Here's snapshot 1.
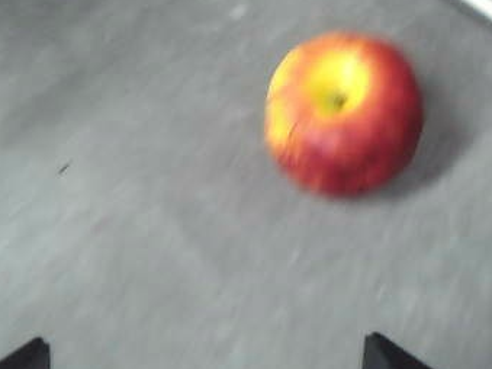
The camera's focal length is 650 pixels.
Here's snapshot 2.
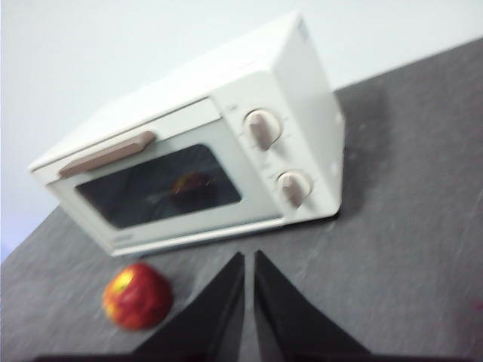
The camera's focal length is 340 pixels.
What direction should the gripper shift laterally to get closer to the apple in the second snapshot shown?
Left

